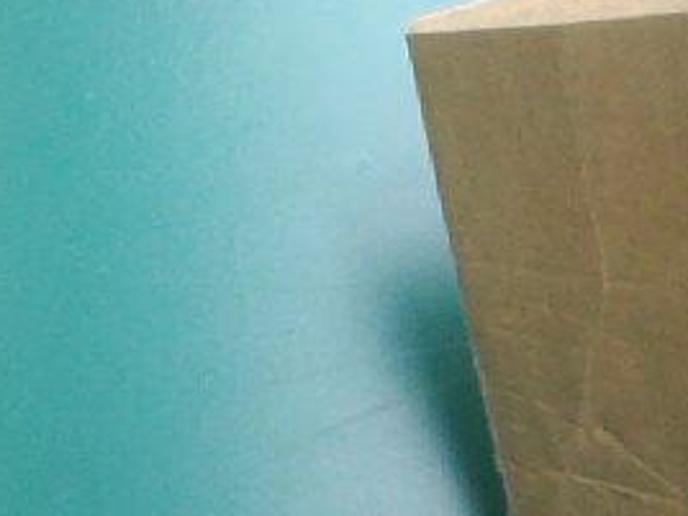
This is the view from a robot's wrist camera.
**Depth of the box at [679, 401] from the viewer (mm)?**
About 262 mm.

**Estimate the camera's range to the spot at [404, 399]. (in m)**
It's 0.372 m away.

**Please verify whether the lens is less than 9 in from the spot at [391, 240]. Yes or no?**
no

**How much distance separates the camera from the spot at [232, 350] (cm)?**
I'd estimate 37.4 cm.

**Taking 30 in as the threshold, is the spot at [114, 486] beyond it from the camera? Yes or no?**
no

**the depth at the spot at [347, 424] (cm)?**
Depth: 36.9 cm.

